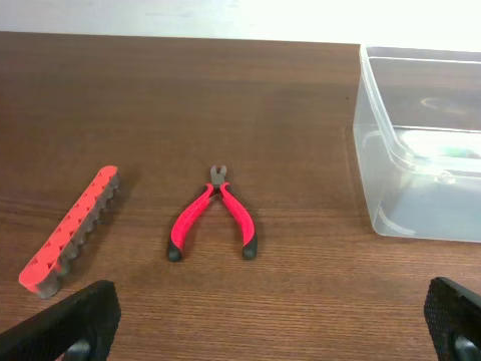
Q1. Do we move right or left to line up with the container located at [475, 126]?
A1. Right

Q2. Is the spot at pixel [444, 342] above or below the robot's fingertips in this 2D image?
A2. Below

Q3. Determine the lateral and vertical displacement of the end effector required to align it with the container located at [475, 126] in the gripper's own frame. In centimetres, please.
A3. 24.6 centimetres to the right, 4.3 centimetres down

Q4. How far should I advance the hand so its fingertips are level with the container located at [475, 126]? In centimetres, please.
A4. ~31.5 centimetres

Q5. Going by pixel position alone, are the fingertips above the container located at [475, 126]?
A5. No

